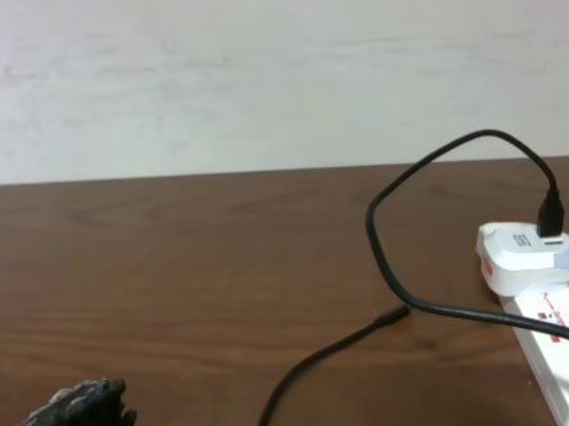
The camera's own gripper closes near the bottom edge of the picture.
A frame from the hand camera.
Q: Operator question: is the white adapter seen at (x=535, y=266) to the gripper's left in this view? True or false?
A: false
Q: I'd like the distance from the camera to the white adapter seen at (x=535, y=266). I need it in centimetres. Roughly is fine.
A: 33 cm
